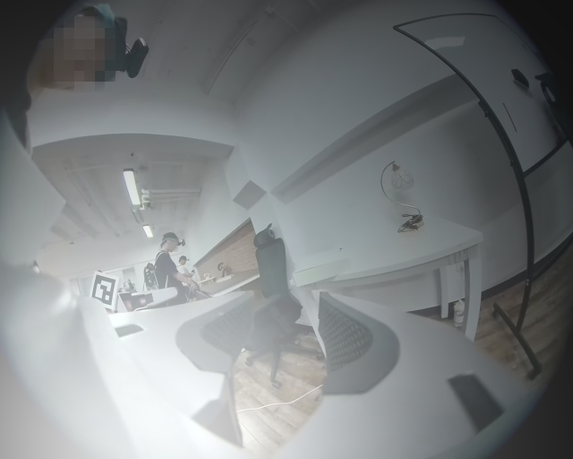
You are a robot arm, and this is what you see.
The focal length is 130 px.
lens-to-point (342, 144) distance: 89 cm
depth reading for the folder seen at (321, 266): 53 cm
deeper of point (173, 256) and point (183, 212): point (173, 256)
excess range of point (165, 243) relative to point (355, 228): 58 cm
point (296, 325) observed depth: 122 cm
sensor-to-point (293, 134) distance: 104 cm
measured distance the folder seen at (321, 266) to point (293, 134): 108 cm
